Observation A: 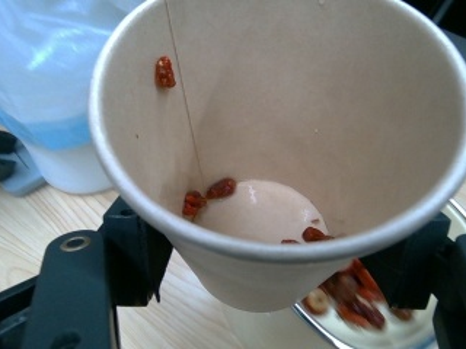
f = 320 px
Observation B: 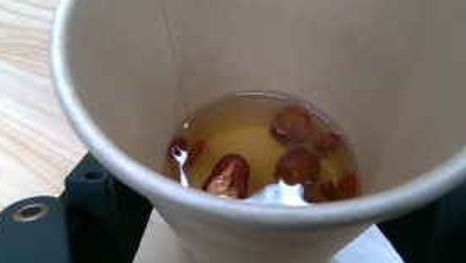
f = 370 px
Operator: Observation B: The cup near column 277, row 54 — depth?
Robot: about 10.8 centimeters
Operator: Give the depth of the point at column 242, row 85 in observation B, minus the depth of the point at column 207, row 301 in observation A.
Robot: -15.0 centimeters
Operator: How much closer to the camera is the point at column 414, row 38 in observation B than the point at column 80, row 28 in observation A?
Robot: 10.4 centimeters
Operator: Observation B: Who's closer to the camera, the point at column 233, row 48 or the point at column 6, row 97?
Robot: the point at column 233, row 48
